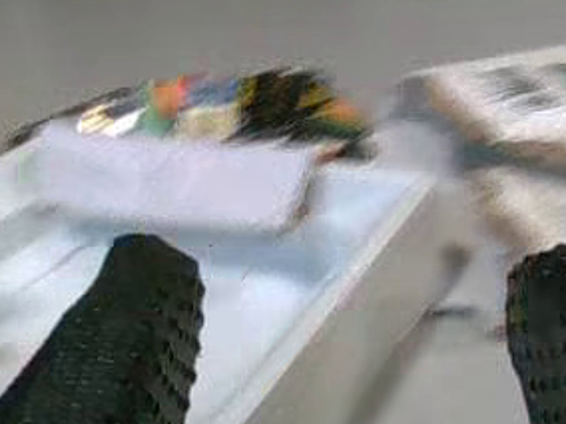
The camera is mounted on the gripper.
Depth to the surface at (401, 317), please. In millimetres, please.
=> 190
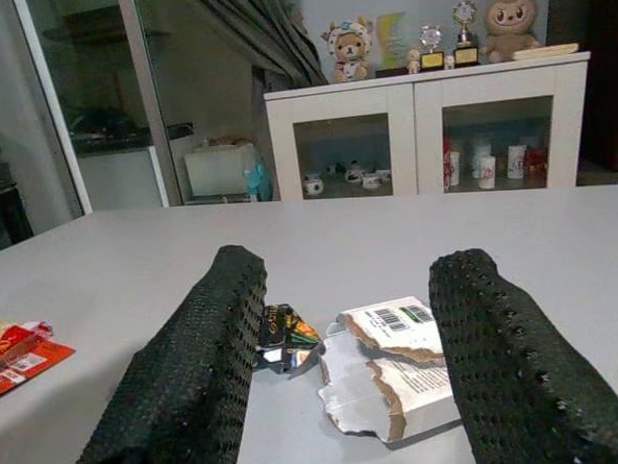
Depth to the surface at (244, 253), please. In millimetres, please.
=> 94
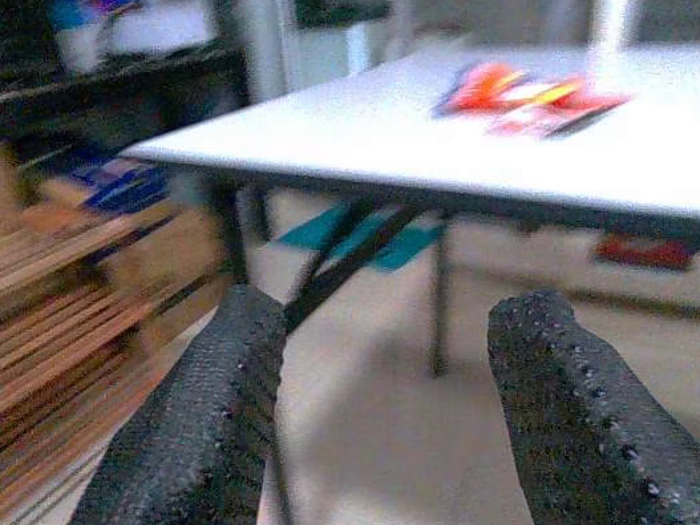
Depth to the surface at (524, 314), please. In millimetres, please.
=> 90
